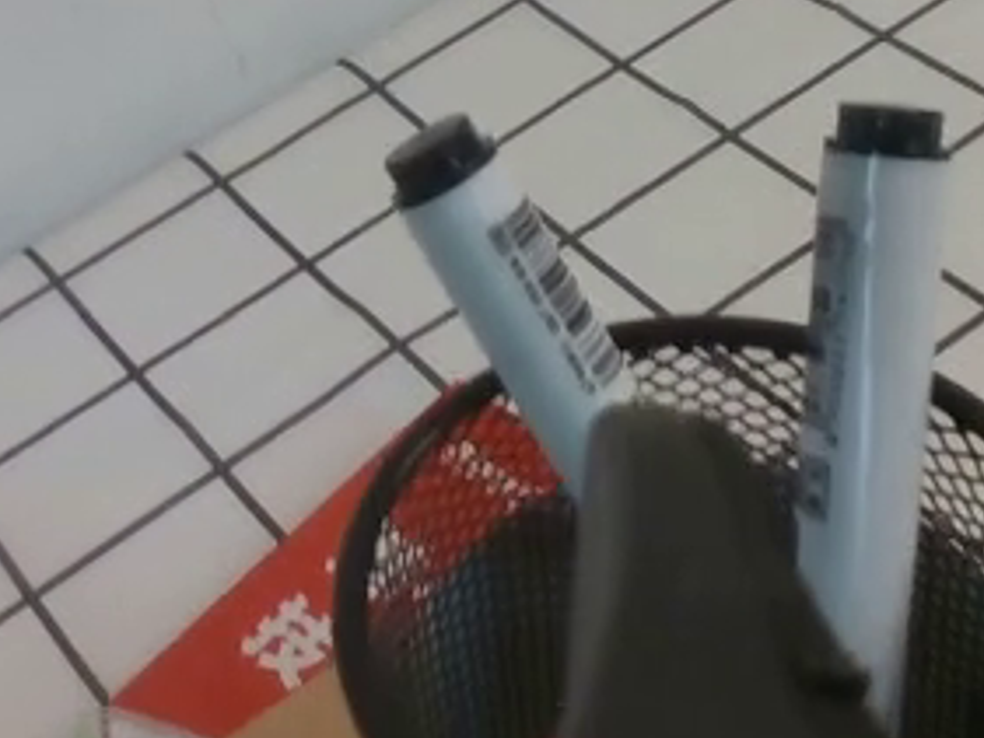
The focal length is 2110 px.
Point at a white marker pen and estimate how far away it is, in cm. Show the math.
Position in the image: (492, 250)
Edge pixels: (471, 327), (567, 269)
Size in pixels = sqrt((567 - 471)**2 + (327 - 269)**2) = 112 px
Actual size ~ 1.3 cm
Distance from the camera = focal length * actual size / size in pixels = 2110 * 1.3 / 112 = 24.5 cm
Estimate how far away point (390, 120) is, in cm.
52.0
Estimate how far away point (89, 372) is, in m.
0.469
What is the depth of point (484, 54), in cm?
53.3
